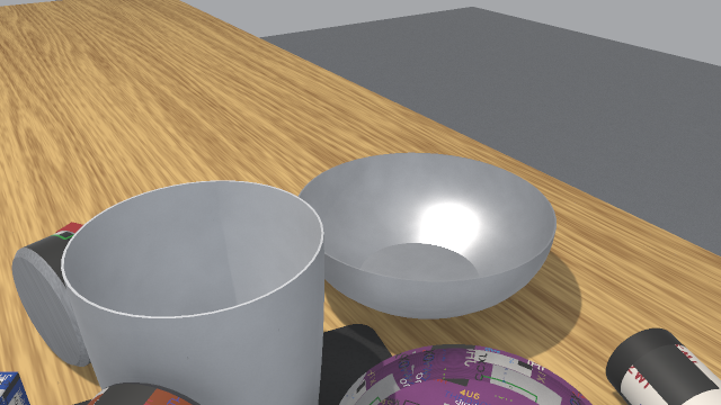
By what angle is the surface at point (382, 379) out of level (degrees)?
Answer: 78
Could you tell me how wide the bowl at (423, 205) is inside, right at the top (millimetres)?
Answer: 188
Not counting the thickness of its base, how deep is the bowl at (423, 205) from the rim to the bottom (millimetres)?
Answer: 64
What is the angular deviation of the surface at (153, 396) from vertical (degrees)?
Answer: 85
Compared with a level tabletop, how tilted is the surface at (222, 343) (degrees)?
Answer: 89
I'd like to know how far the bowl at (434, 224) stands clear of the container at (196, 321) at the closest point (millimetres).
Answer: 22
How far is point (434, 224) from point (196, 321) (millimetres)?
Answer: 301
